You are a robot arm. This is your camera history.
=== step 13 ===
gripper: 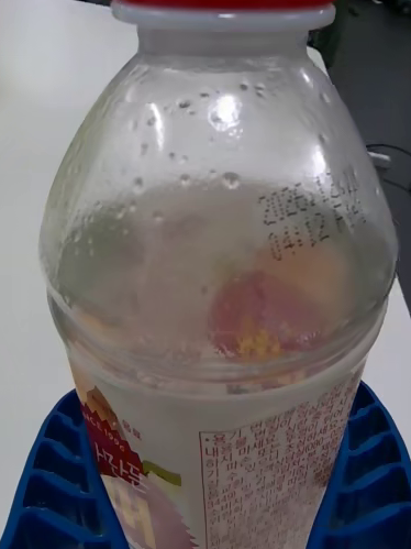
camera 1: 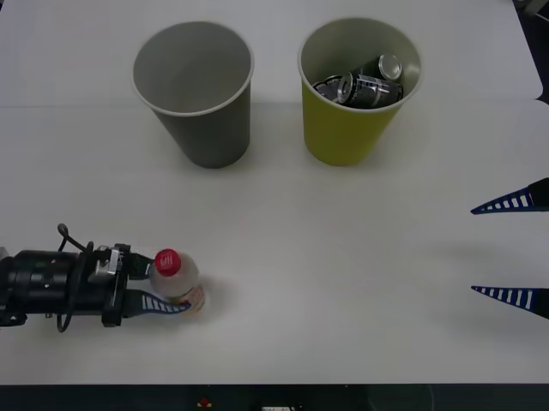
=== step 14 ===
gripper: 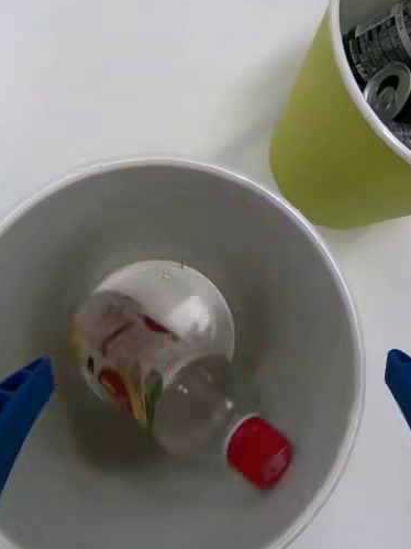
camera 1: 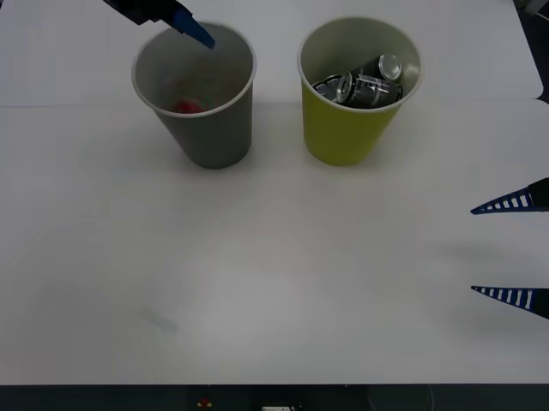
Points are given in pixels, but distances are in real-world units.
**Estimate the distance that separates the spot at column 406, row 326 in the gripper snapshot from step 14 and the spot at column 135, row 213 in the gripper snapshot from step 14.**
333 mm.

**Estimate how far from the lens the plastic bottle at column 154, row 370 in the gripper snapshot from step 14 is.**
275 mm.

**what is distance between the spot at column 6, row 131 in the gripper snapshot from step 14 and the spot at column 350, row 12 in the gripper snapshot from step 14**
335 mm.

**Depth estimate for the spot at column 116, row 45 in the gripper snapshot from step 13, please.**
622 mm.

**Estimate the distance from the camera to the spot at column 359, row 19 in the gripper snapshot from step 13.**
4400 mm.

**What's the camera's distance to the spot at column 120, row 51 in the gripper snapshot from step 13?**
611 mm.

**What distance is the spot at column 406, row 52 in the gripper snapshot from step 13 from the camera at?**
3745 mm.

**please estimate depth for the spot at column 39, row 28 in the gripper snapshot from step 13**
622 mm.

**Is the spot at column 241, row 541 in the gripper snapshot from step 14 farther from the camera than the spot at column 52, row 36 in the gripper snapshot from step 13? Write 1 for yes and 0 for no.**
0

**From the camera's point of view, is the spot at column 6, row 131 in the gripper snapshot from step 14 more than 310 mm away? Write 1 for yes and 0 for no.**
1

